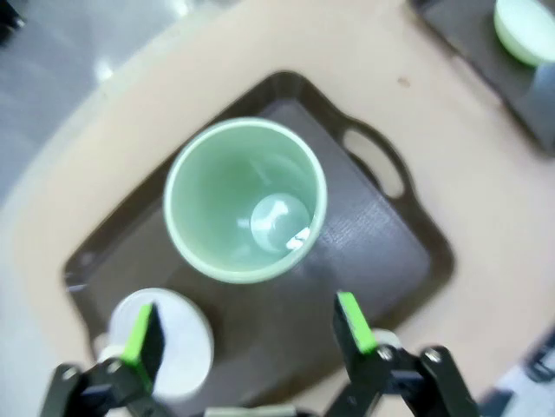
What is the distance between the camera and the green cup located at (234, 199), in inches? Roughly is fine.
The green cup located at (234, 199) sits about 10 in away.

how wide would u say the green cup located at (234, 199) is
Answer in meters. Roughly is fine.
0.09 m, roughly.

